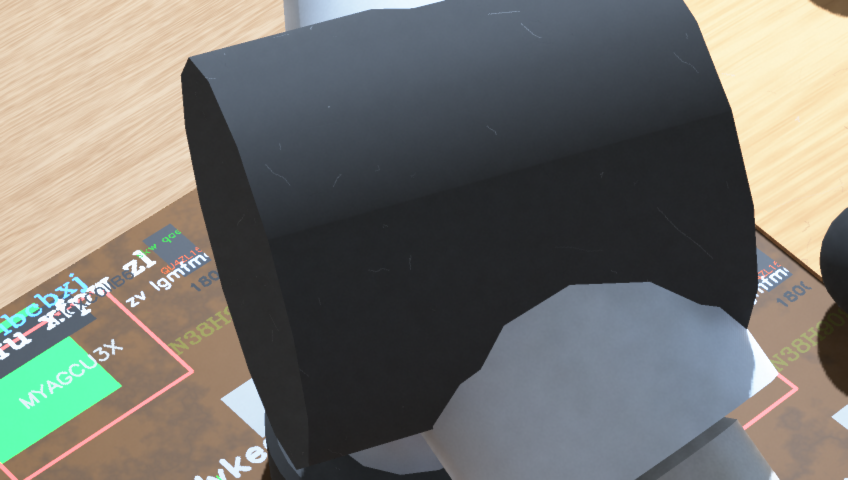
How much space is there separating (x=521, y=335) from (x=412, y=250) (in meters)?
0.031

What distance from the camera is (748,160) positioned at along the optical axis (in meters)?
1.232

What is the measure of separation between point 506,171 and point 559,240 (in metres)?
0.018

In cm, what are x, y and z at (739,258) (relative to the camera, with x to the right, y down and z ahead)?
(6.6, 0.4, 55.2)

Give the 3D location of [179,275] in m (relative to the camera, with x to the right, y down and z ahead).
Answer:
(-0.112, 0.016, 1.200)

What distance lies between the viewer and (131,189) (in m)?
2.223

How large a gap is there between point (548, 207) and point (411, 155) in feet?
0.099

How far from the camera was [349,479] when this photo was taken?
42.13 inches

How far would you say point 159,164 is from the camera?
224.2cm

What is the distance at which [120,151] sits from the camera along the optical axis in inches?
88.77

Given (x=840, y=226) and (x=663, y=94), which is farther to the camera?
(x=840, y=226)

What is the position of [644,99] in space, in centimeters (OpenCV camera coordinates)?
(4.6, -2.9, 54.2)

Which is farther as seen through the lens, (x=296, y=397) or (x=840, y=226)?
(x=840, y=226)

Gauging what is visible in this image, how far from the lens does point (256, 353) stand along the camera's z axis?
0.587 m

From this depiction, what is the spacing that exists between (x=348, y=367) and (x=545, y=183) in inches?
2.16

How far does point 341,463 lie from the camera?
1076 millimetres

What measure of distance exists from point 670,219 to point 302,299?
0.079 m

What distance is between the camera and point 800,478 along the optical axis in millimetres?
1105

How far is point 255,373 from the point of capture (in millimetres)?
598

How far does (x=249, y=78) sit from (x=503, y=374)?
8.1 centimetres
